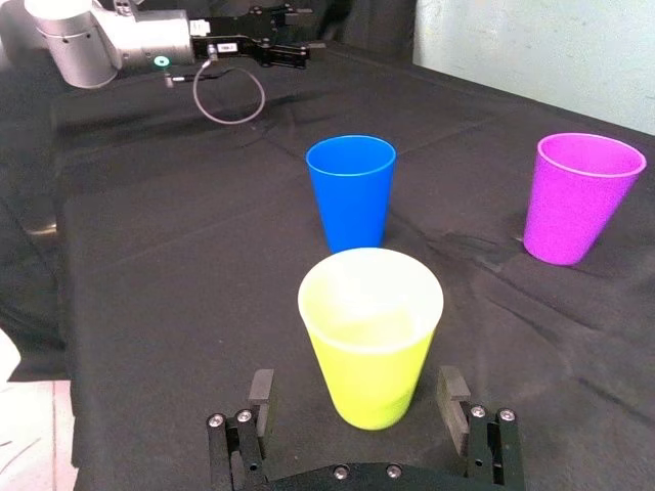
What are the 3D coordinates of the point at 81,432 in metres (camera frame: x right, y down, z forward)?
(-0.143, 0.103, 0.229)

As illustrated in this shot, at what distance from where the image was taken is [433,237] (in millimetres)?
340

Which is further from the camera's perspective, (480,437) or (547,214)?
(547,214)

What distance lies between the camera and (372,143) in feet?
1.013

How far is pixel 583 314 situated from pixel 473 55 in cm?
86.3

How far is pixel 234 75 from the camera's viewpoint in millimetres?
758

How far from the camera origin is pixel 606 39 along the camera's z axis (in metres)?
0.691

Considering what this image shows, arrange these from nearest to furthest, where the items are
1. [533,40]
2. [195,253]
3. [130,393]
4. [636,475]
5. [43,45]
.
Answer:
[636,475] < [130,393] < [195,253] < [43,45] < [533,40]

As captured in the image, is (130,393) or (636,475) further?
(130,393)

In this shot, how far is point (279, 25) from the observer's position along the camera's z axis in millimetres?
500

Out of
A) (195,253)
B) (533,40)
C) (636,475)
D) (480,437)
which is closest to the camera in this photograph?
(480,437)

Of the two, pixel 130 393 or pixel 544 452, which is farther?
pixel 130 393

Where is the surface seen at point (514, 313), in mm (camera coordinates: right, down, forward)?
(124, 42, 272)

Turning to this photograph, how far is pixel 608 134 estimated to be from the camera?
464mm

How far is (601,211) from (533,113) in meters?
0.320

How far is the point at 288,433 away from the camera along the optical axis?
21.9 centimetres

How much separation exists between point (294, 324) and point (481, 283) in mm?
139

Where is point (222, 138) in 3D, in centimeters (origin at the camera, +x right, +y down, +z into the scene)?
(-14.4, -15.0, 53.3)

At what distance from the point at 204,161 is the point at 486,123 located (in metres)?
0.358

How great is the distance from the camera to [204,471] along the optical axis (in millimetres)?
205

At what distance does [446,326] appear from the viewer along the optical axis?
0.877ft

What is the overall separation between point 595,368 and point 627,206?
0.644 feet

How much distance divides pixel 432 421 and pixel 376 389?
0.199ft
